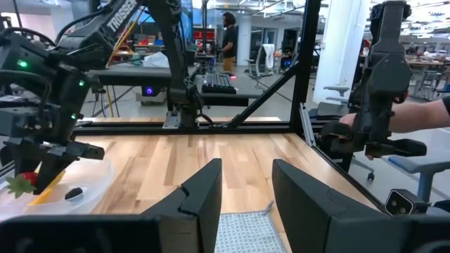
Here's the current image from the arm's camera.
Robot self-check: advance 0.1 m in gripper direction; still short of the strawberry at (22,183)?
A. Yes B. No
A
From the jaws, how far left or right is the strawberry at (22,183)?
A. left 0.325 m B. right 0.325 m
A
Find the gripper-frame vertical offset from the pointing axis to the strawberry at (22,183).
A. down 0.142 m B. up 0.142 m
A
